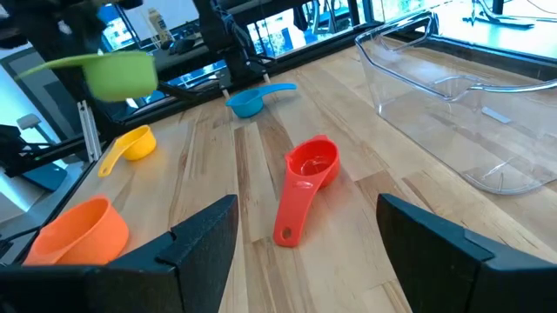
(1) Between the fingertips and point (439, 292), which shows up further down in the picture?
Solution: Point (439, 292).
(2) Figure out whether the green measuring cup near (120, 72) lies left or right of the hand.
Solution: left
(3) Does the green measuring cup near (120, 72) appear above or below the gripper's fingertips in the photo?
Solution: Above.
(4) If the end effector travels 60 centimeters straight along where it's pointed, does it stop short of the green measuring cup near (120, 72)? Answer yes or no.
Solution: No.
